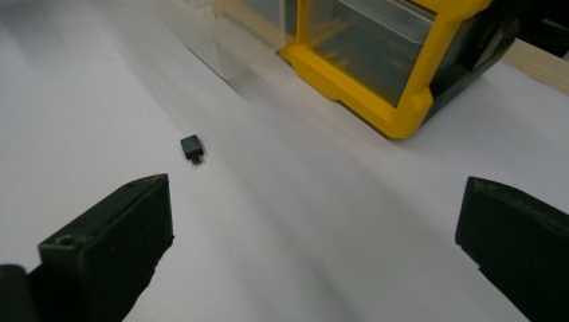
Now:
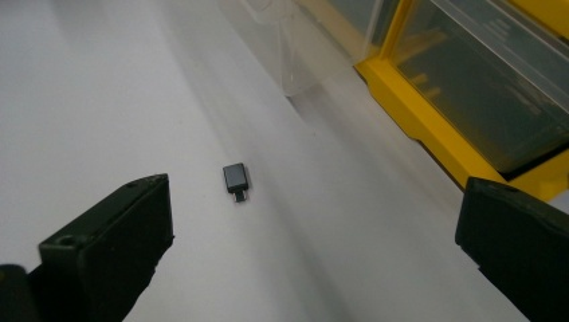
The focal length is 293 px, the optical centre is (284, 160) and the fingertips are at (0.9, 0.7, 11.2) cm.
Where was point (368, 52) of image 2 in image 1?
[286, 40]
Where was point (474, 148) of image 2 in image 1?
[377, 96]
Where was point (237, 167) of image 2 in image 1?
[192, 139]
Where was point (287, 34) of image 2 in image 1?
[212, 20]
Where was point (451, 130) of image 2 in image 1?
[360, 87]
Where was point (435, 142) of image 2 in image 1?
[350, 98]
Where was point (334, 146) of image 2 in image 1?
[272, 114]
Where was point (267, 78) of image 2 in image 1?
[211, 74]
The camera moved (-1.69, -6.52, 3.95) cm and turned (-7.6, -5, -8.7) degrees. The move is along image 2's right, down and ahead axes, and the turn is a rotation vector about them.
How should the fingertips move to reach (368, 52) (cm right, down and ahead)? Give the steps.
In image 1: (286, 40)
Lens distortion: small
Corrected for the turn = (286, 40) rotated by (7.6, 5, 8.7) degrees = (335, -5)
Disparity in y = -5 − 52 = -57 px
Pixels from centre = -5 − 160 = -165 px
Depth = (focal length × move down − pixels from centre × move ahead) / disparity = (293 × (-6.52) − (-165) × 3.95) / (-57) = (-1910.36 − (-651.75)) / (-57) = -1258.61 / (-57) = 22.1 cm
Right of the camera = (x − centre x) × depth / focal length = (368 − 284) × 22.1 / 293 = 6.3 cm
Down from the camera = (y − centre y) × depth / focal length = (52 − 160) × 22.1 / 293 = -8.1 cm
Offset = (right, down, depth) − fingertips = (6.3, -8.1, 22.1) − (0.9, 0.7, 11.2) = (5.4, -8.8, 10.9) cm
Between the fingers? no
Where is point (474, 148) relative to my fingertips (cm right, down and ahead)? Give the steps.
In image 1: (377, 96)
Lens distortion: small
Corrected for the turn = (377, 96) rotated by (7.6, 5, 8.7) degrees = (422, 69)
Disparity in y = 69 − 148 = -79 px
Pixels from centre = 69 − 160 = -91 px
Depth = (focal length × move down − pixels from centre × move ahead) / disparity = (293 × (-6.52) − (-91) × 3.95) / (-79) = (-1910.36 − (-359.45)) / (-79) = -1550.91 / (-79) = 19.6 cm
Right of the camera ≈ 12.9 cm
Down from the camera ≈ -0.8 cm
Offset = (right, down, depth) − fingertips = (12.9, -0.8, 19.6) − (0.9, 0.7, 11.2) = (12.0, -1.5, 8.4) cm
Between the fingers? no
